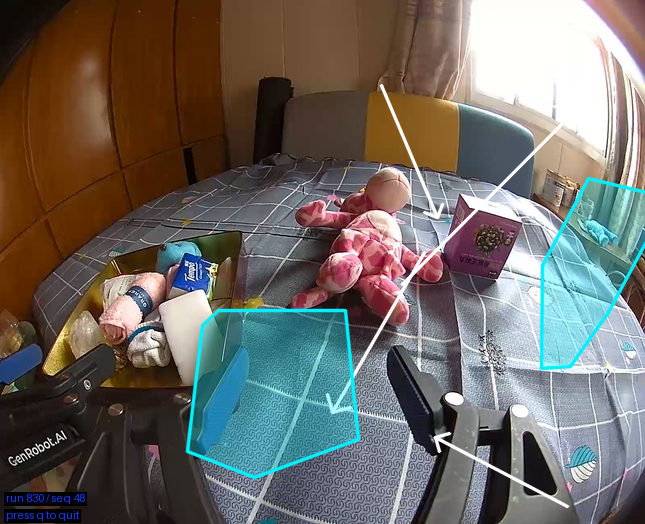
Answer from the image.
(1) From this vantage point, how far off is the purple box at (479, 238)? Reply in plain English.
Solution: Along the camera's viewing axis, the purple box at (479, 238) is 0.311 metres out.
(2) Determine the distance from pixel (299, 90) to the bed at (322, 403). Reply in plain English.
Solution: The direct distance between pixel (299, 90) and the bed at (322, 403) works out to 1.361 metres.
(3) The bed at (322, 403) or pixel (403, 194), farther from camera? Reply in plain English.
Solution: In this photo, of the bed at (322, 403) and pixel (403, 194), the more distant one is pixel (403, 194).
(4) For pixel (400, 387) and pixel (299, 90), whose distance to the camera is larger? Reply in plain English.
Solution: Of pixel (400, 387) and pixel (299, 90), the one with the larger depth is pixel (299, 90).
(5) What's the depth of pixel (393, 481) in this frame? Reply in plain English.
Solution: From where the picture was taken, pixel (393, 481) is about 0.141 metres away.
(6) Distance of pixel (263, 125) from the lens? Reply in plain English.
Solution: Pixel (263, 125) sits 1.005 metres from the camera.
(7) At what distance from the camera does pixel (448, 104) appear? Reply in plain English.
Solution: The range from the camera to pixel (448, 104) is 0.700 metres.
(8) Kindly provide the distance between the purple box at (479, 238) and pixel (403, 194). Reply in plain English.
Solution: The direct distance between the purple box at (479, 238) and pixel (403, 194) works out to 0.137 metres.
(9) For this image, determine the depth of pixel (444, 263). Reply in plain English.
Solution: Along the camera's viewing axis, pixel (444, 263) is 0.362 metres out.
